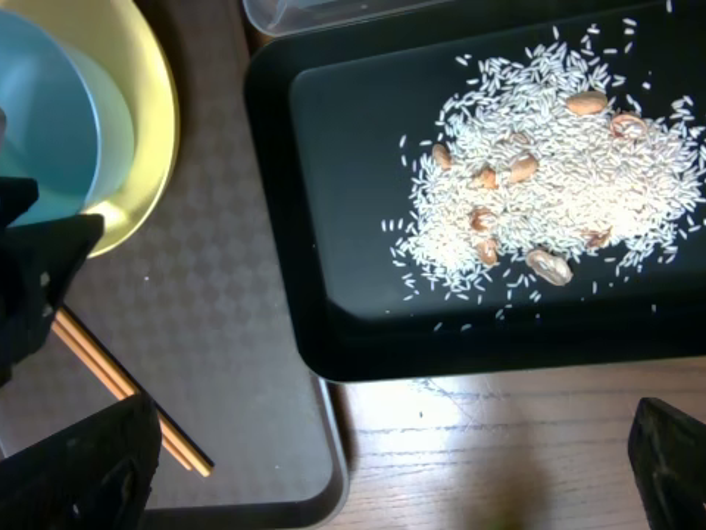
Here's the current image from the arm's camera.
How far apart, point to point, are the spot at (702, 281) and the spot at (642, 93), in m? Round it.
Roughly 0.11 meters.
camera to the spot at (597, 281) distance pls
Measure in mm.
Roughly 267 millimeters.
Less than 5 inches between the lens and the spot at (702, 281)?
No.
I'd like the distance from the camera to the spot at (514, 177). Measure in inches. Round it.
Roughly 10 inches.
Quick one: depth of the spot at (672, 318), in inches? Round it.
Roughly 10 inches.
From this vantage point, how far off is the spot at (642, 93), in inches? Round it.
Roughly 9 inches.
